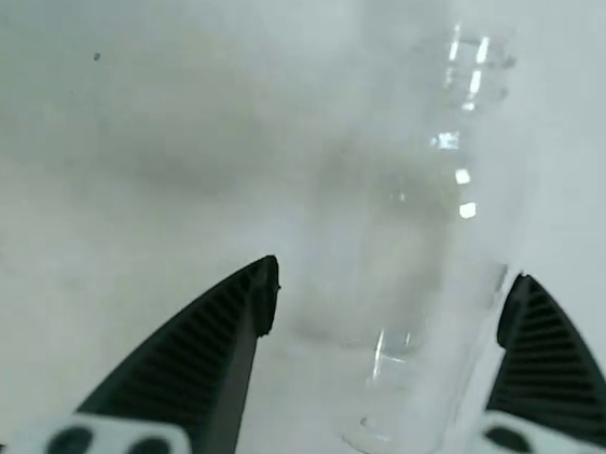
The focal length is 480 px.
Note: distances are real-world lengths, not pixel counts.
Next, the distance between point column 336, row 67 and point column 476, row 365.
Answer:
11.3 cm
Point column 369, row 450 is less than 40 cm from camera, true? Yes or no?
Answer:
Yes
In the actual world, point column 25, row 265 is how far from point column 291, row 362?
Answer:
9.7 cm
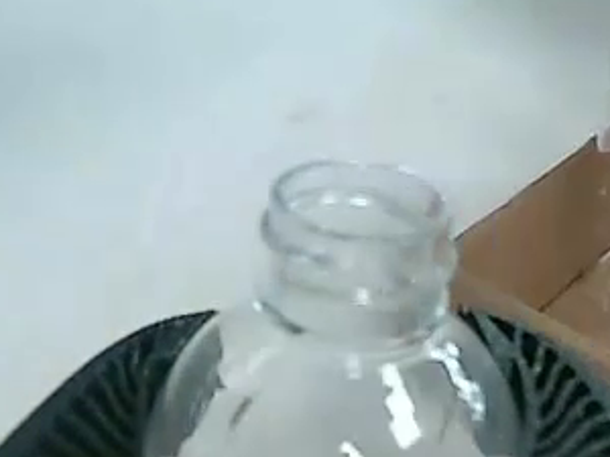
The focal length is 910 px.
Next, the distance between point column 574, row 104 and point column 346, row 114.
Answer:
10.2 cm
Point column 574, row 104 is less than 70 cm from camera, true? Yes or no?
Answer:
Yes
In the actual world, point column 586, row 267 is how far from point column 104, row 330?
Answer:
16.3 cm
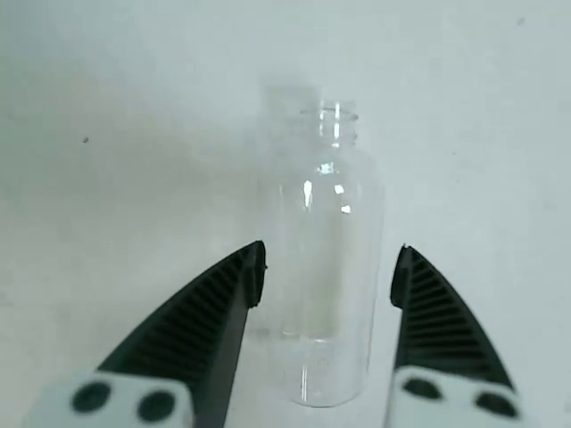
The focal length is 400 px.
Next, the distance between point column 123, row 378 and point column 110, row 343.
Answer:
11.5 cm
Point column 552, row 83 is less than 30 cm from camera, true? Yes or no?
Answer:
Yes
In the actual world, point column 522, row 17 is how far from point column 293, row 174?
Answer:
11.1 cm
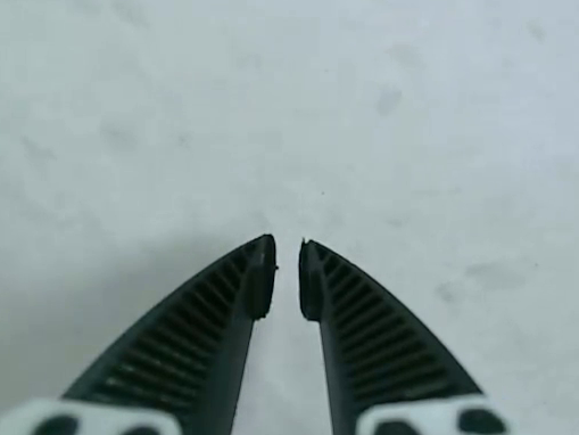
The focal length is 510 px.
Next, the distance between point column 71, row 26 and point column 286, row 260.
Answer:
10.2 cm
Point column 348, row 38 is less than 8 cm from camera, true? Yes or no?
Answer:
No
In the actual world, point column 570, row 229 is how far from point column 135, row 96?
Answer:
16.8 cm
